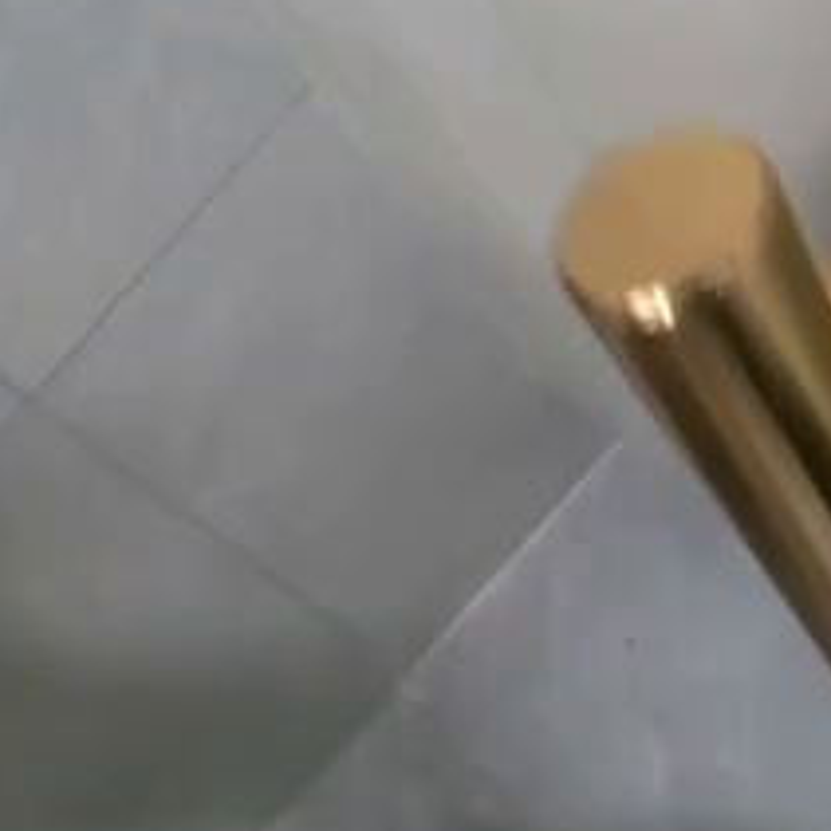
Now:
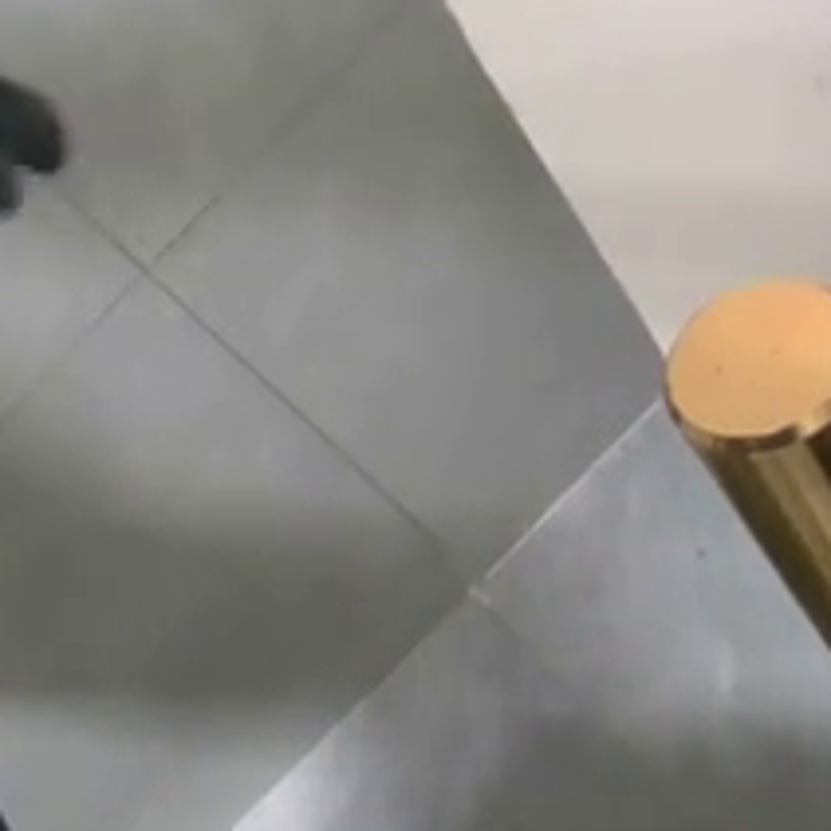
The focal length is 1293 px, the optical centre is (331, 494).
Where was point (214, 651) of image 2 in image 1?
[134, 770]
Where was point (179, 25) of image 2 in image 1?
[43, 149]
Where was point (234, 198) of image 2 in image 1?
[115, 318]
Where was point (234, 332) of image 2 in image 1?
[126, 452]
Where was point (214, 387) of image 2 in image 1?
[110, 509]
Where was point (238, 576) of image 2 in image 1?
[153, 693]
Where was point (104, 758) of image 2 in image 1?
out of view
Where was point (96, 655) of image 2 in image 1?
[9, 786]
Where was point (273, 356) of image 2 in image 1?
[170, 472]
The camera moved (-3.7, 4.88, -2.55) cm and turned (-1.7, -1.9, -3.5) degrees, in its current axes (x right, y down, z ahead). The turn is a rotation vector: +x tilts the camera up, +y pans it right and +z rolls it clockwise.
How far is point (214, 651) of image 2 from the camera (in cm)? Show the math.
In image 1: (134, 770)
Lens distortion: small
Without the rotation = (134, 770) rotated by (1.7, 1.9, 3.5) degrees = (164, 718)
Disparity in y = 718 - 651 = 67 px
Pixels from centre = 718 - 494 = 224 px
Depth = (focal length * move down - pixels from centre * move ahead) / disparity = (1293 * 4.88 - 224 * (-2.55)) / 67 = (6309.84 - (-571.2)) / 67 = 6881.04 / 67 = 102.7 cm
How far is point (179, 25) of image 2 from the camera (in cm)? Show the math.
In image 1: (43, 149)
Lens distortion: small
Without the rotation = (43, 149) rotated by (1.7, 1.9, 3.5) degrees = (108, 94)
Disparity in x = 108 - 179 = -71 px
Pixels from centre = 108 - 331 = -223 px
Depth = (focal length * move right - pixels from centre * move ahead) / disparity = (1293 * (-3.7) - (-223) * (-2.55)) / (-71) = (-4784.1 - 568.65) / (-71) = -5352.75 / (-71) = 75.4 cm
